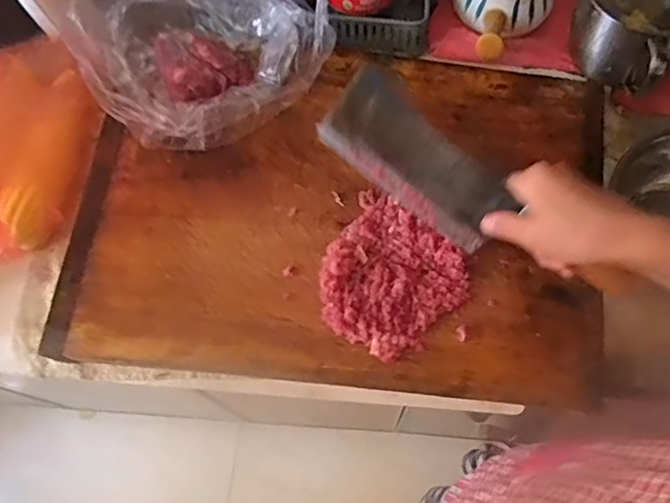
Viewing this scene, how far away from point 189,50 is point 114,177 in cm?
15.8

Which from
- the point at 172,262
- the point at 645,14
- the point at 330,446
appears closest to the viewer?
the point at 172,262

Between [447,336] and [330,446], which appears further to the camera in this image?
[330,446]

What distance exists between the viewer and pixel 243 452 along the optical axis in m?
1.241

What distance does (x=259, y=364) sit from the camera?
50.0 centimetres

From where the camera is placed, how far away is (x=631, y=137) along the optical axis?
61.9 cm

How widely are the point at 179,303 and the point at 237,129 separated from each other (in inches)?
7.63

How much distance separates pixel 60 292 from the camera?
538 millimetres

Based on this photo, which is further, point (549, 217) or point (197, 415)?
point (197, 415)

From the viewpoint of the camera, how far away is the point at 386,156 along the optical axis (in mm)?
429

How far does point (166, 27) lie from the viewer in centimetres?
64.0

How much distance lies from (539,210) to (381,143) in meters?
0.132

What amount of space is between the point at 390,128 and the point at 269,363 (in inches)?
9.49

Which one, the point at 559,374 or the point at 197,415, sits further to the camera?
the point at 197,415

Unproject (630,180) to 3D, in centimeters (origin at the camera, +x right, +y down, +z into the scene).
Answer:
(32.5, -7.7, 56.6)

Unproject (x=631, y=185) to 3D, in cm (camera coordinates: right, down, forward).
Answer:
(32.7, -7.3, 56.7)

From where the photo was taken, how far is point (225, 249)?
1.795 feet

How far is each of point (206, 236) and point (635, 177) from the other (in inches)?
18.21

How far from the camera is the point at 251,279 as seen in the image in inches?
21.08

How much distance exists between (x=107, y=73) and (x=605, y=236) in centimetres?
50.7

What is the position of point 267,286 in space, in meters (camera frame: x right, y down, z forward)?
(-0.065, 0.036, 0.533)

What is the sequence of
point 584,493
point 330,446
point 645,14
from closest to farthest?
1. point 584,493
2. point 645,14
3. point 330,446

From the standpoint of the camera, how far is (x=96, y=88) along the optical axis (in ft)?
1.865
